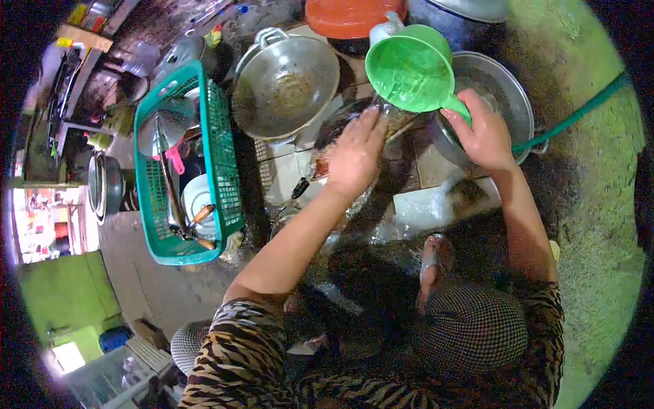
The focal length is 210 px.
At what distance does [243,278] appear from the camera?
0.29 metres

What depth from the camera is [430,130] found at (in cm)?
63.1

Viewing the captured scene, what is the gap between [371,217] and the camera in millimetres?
692

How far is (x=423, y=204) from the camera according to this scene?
648 mm

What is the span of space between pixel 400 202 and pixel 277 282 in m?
0.51

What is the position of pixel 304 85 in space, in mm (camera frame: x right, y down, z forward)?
(-100, -410, 673)

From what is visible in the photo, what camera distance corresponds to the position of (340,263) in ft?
2.17

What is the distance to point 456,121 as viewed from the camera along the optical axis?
255 mm

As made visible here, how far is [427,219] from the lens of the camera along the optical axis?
0.64m

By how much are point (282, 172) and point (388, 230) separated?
418 mm

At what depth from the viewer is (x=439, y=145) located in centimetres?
62.3

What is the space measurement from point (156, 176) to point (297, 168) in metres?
0.57

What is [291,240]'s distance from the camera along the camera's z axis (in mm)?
312

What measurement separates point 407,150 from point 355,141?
1.273 ft

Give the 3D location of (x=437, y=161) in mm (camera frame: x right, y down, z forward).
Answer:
(353, -129, 631)

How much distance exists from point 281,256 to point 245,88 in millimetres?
643

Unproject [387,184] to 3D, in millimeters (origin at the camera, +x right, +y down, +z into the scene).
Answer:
(184, -50, 677)
